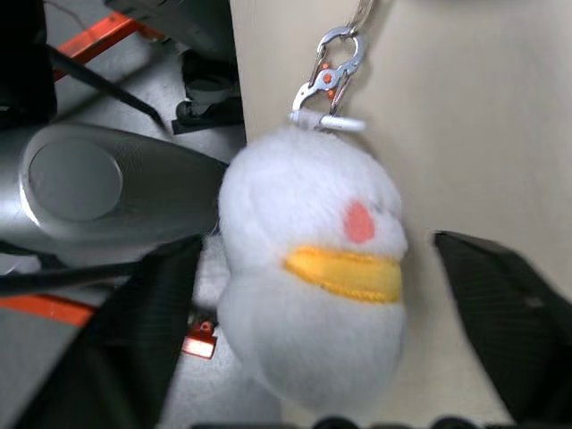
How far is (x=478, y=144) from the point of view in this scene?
121mm

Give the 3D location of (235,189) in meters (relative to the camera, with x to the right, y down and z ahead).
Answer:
(-0.013, -0.007, 0.099)

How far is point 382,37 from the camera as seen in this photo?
0.404 ft

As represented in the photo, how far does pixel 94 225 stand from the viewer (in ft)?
0.738

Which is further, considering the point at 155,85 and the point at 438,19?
the point at 155,85

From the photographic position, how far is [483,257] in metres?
0.082

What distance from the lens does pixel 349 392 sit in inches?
3.02

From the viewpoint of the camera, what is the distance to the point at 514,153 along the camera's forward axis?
0.121 m

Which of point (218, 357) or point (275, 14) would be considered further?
point (218, 357)

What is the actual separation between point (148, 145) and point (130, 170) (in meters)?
0.036

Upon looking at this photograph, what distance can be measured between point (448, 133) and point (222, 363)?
0.775 metres

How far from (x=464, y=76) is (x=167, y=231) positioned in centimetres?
23.3

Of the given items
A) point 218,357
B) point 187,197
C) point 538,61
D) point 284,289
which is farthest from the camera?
point 218,357

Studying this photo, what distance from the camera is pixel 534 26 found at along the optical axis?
0.120 meters

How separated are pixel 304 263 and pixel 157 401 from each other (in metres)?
0.043

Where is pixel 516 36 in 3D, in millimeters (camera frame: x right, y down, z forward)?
(81, -62, 120)

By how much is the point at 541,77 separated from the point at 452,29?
3.5 cm

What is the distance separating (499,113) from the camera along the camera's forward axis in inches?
4.75

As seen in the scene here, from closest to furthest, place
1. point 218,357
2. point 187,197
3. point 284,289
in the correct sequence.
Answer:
point 284,289
point 187,197
point 218,357

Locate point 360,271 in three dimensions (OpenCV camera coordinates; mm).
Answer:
(19, 14, 86)

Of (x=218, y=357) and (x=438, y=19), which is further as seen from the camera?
(x=218, y=357)

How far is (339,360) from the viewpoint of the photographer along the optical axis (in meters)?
0.076
